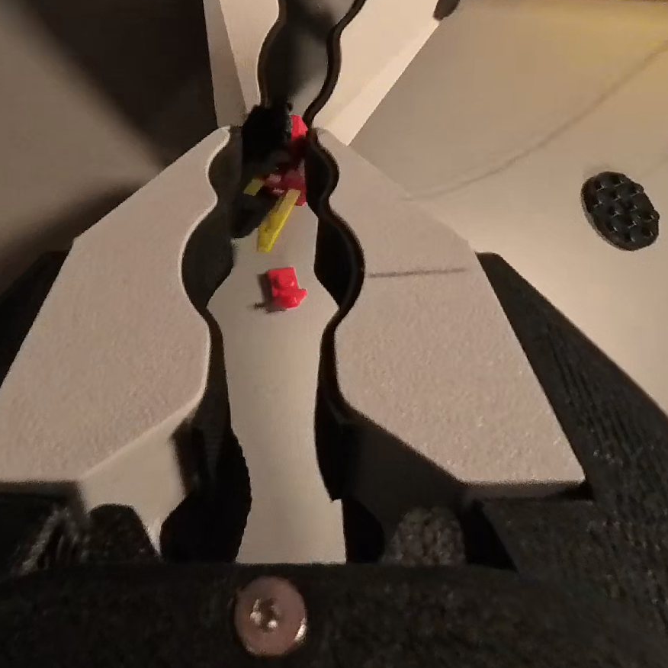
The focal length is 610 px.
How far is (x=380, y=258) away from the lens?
95 mm

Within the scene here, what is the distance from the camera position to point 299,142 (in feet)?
0.47

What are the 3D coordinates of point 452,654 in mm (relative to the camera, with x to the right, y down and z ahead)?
(9, 24, 56)

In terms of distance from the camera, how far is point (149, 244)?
95 millimetres

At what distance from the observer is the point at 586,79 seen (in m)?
0.26

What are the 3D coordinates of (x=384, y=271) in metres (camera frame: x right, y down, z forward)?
(0.007, -0.010, 0.093)

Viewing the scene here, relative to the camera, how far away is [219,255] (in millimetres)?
105

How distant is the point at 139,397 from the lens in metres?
0.07

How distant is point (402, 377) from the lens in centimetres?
8.0

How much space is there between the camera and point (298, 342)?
174 mm

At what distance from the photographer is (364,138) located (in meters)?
0.20
